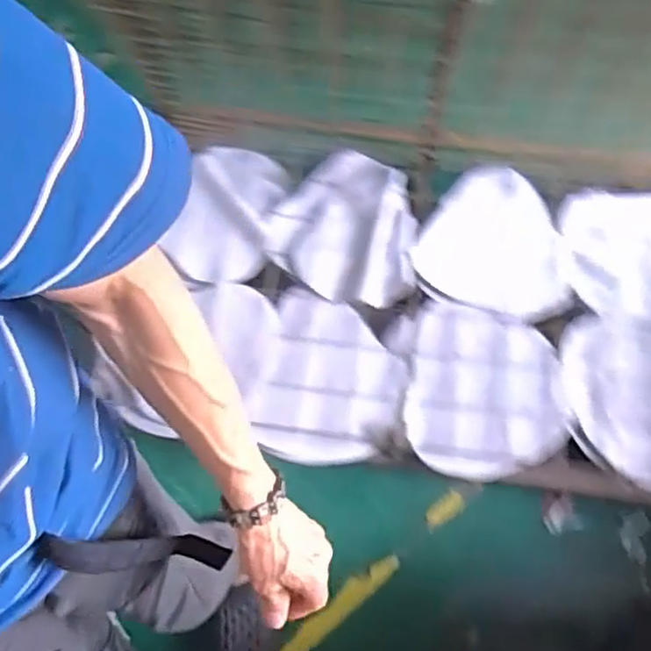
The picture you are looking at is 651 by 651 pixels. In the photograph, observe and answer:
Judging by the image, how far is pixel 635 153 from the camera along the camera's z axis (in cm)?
138.0

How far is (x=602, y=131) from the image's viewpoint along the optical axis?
1263mm

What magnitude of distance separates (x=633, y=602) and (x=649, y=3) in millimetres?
1028

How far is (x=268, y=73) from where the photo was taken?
48.06 inches

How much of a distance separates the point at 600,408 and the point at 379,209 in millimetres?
605

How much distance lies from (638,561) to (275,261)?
0.934m

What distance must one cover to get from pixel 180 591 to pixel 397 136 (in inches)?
42.62

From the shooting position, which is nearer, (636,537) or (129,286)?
(129,286)

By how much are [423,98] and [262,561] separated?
89.8 centimetres

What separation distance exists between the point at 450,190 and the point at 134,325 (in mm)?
1154

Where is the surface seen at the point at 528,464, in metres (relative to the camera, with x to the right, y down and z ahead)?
(0.372, 0.255, 1.241)

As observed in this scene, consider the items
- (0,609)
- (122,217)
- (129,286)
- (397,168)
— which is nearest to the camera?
(122,217)

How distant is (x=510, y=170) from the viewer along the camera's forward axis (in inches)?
59.04

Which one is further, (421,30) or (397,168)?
(397,168)

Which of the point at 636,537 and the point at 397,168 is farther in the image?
the point at 397,168

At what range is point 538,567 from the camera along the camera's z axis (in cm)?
134.9

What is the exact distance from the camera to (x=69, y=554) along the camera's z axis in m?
0.474

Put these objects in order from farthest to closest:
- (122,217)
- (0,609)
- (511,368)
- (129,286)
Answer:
(511,368), (0,609), (129,286), (122,217)

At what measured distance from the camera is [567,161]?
1472 millimetres

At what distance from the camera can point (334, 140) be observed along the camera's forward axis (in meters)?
1.565

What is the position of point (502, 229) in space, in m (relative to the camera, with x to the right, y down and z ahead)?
(0.378, -0.205, 1.446)

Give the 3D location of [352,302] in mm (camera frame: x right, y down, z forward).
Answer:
(55, -48, 1394)

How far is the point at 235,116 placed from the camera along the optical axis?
1.559m
